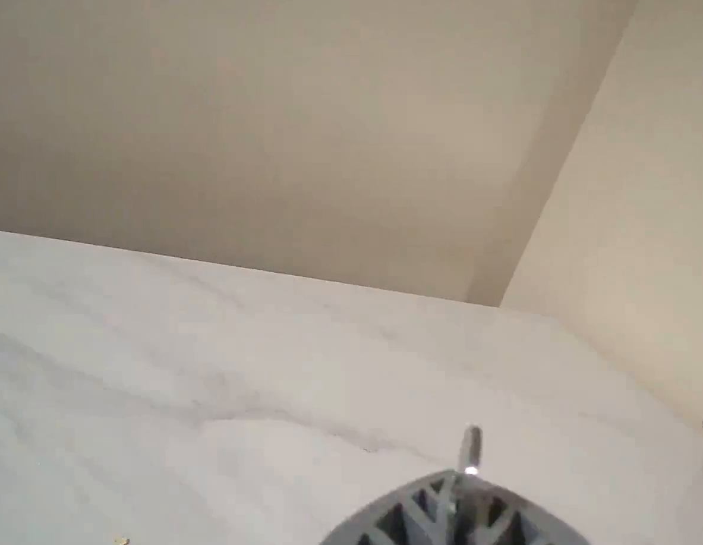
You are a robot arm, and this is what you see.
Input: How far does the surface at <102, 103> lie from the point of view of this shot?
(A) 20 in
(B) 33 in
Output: (B)
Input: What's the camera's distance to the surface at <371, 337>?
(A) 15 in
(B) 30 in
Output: (B)
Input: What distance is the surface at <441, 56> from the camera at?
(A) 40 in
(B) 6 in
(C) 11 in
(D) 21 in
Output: (A)
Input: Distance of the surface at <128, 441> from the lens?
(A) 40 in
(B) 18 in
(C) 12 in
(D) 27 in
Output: (B)
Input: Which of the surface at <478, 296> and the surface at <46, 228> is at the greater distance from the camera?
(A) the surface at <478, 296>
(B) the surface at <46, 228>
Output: (A)
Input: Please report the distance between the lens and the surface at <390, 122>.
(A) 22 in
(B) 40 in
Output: (B)
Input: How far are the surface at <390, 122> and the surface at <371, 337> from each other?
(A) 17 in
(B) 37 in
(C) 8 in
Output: (A)
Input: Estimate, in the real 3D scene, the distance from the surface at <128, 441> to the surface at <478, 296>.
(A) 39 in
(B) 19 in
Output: (A)
